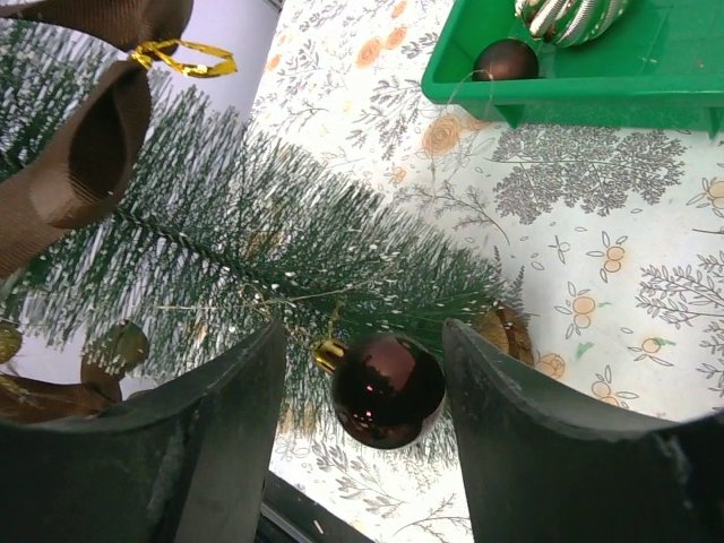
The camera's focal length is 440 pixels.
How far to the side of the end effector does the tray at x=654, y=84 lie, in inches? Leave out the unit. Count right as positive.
+5.7
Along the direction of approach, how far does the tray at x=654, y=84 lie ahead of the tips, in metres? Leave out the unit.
0.131
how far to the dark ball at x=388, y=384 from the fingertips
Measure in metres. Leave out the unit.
0.019
